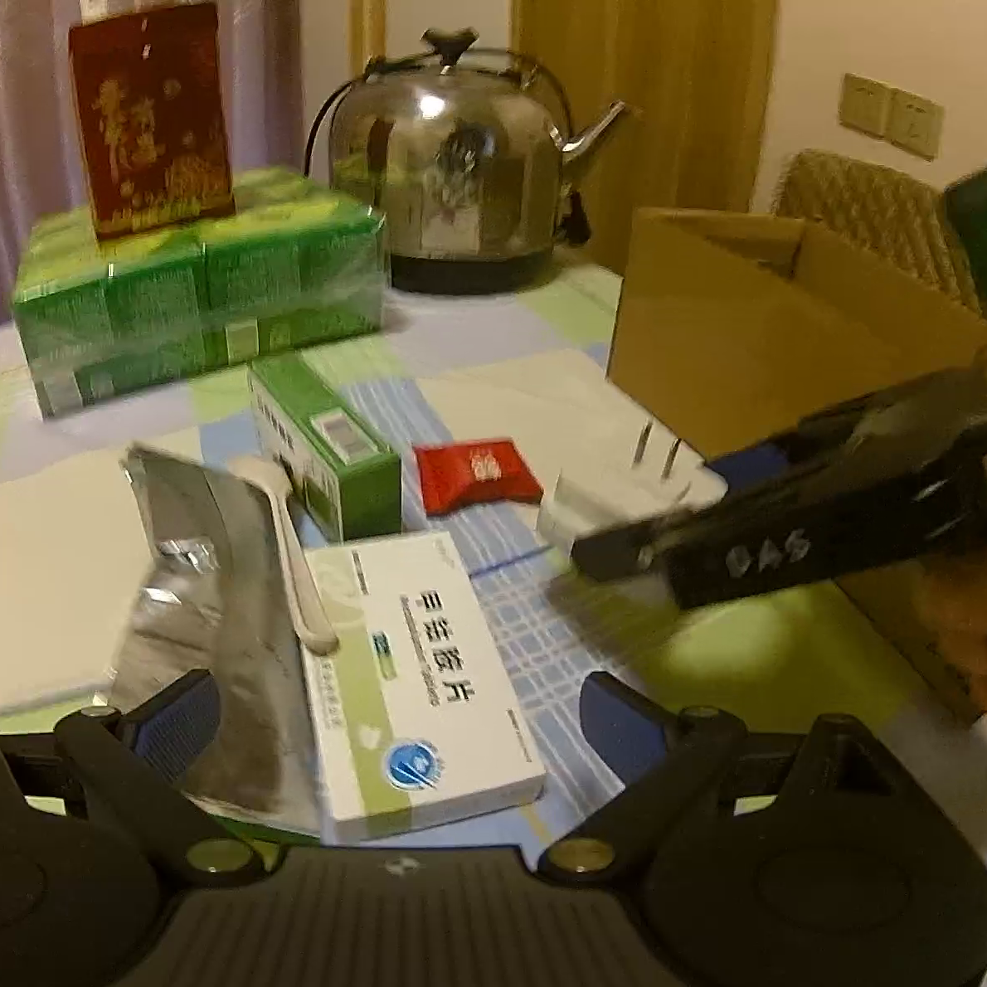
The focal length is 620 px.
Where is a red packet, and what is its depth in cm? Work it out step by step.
Location: (461, 474)
Edge pixels: (420, 481), (528, 468)
Size in the image = √((528 − 420)² + (481 − 468)²) = 109 px
Real size ≈ 5.4 cm
Depth = focal length × real size / size in the image = 620 × 5.4 / 109 = 30.7 cm
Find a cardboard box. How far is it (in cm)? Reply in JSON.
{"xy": [751, 323], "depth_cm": 26.5}
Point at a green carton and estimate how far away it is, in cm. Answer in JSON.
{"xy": [133, 312], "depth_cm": 33.9}
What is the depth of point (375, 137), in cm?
39.9
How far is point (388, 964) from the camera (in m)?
0.05
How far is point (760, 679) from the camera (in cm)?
23.1
